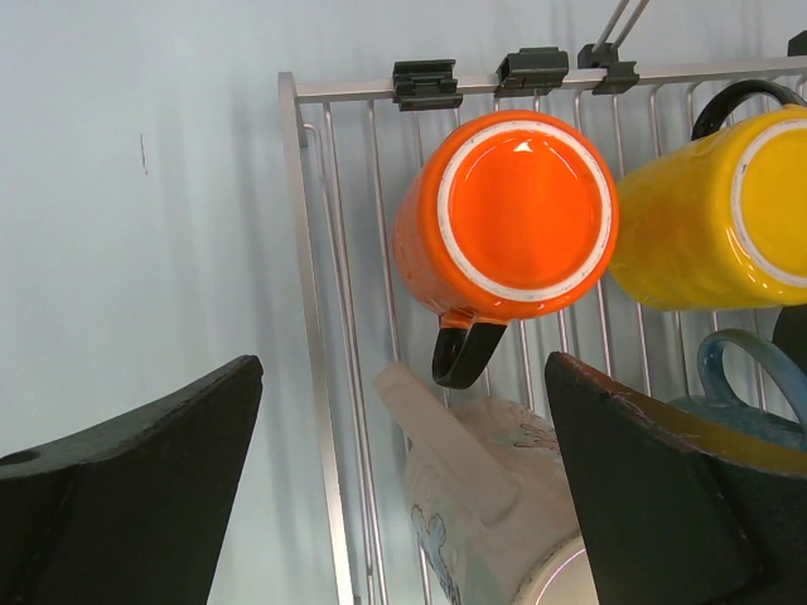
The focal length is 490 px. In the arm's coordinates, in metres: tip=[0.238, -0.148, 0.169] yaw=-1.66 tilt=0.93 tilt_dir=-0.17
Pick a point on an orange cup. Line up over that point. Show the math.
Orange cup: at (508, 217)
Spot straight below the gripper: (378, 345)
Offset right in the image ≈ 0.045 m
Offset up in the image ≈ 0.053 m
Image right, in the arm's axes = (cos(yaw), sin(yaw)) = (cos(-1.66), sin(-1.66)) = (-0.089, -0.996)
Image up, in the arm's axes = (-sin(yaw), cos(yaw)) = (0.996, -0.089)
Move = offset right × image right + offset up × image up = 0.045 × (-0.089, -0.996) + 0.053 × (0.996, -0.089) = (0.049, -0.050) m
New position = tip + move = (0.238, -0.148) + (0.049, -0.050) = (0.287, -0.198) m
Length of the move = √(0.049² + (-0.050)²) = 0.070 m
Already lined up (within 0.02 m)? 0.070 ≥ 0.02, so no
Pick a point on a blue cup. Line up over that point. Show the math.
Blue cup: at (719, 406)
Spot straight below the gripper: (378, 345)
Offset right in the image ≈ 0.179 m
Offset up in the image ≈ -0.032 m
Image right, in the arm's axes = (cos(yaw), sin(yaw)) = (cos(-1.66), sin(-1.66)) = (-0.089, -0.996)
Image up, in the arm's axes = (-sin(yaw), cos(yaw)) = (0.996, -0.089)
Move = offset right × image right + offset up × image up = 0.179 × (-0.089, -0.996) + (-0.032) × (0.996, -0.089) = (-0.048, -0.175) m
New position = tip + move = (0.238, -0.148) + (-0.048, -0.175) = (0.190, -0.323) m
Length of the move = √((-0.048)² + (-0.175)²) = 0.181 m
Already lined up (within 0.02 m)? 0.181 ≥ 0.02, so no
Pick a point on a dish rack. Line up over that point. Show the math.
Dish rack: at (357, 150)
Spot straight below the gripper: (378, 345)
Offset right in the image ≈ -0.012 m
Offset up in the image ≈ 0.121 m
Image right, in the arm's axes = (cos(yaw), sin(yaw)) = (cos(-1.66), sin(-1.66)) = (-0.089, -0.996)
Image up, in the arm's axes = (-sin(yaw), cos(yaw)) = (0.996, -0.089)
Move = offset right × image right + offset up × image up = -0.012 × (-0.089, -0.996) + 0.121 × (0.996, -0.089) = (0.122, 0.001) m
New position = tip + move = (0.238, -0.148) + (0.122, 0.001) = (0.360, -0.147) m
Length of the move = √(0.122² + 0.001²) = 0.122 m
Already lined up (within 0.02 m)? 0.122 ≥ 0.02, so no
